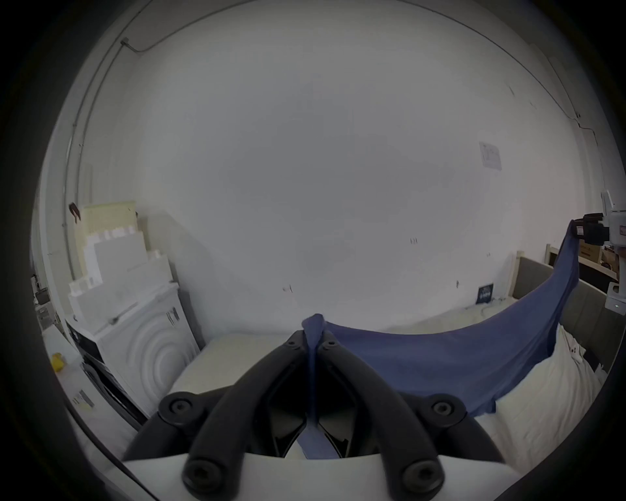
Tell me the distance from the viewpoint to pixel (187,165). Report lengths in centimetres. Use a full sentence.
Pixel (187,165) is at a depth of 78.7 centimetres.
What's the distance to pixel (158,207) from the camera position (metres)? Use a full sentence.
The distance between the lens and pixel (158,207) is 0.843 metres.
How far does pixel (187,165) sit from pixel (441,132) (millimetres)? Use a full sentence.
The distance separating pixel (441,132) and pixel (187,165) is roughly 1396 millimetres.
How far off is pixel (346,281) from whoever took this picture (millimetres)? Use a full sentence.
The estimated depth of pixel (346,281) from the camera is 891 millimetres.
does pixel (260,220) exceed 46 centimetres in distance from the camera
Yes.
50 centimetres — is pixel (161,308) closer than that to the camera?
No.
